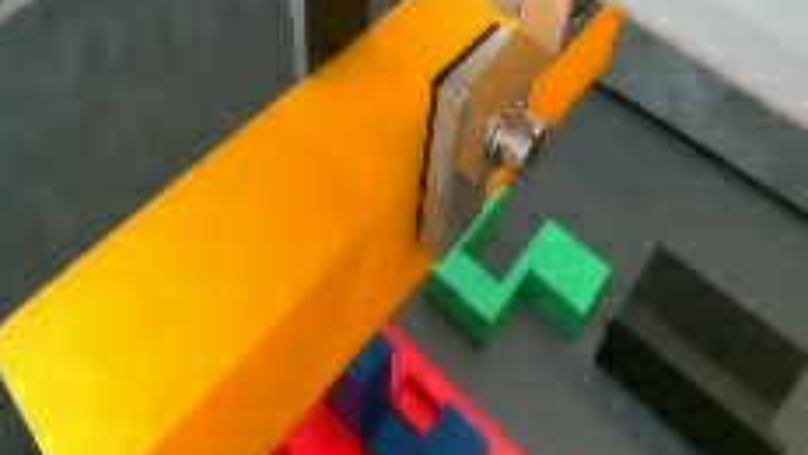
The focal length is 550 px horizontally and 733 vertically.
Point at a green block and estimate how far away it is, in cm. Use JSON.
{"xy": [561, 278], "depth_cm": 43.9}
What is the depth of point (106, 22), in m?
0.424
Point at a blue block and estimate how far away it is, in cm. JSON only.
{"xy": [362, 393], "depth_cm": 31.8}
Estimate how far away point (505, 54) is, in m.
0.118
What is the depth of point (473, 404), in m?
0.423
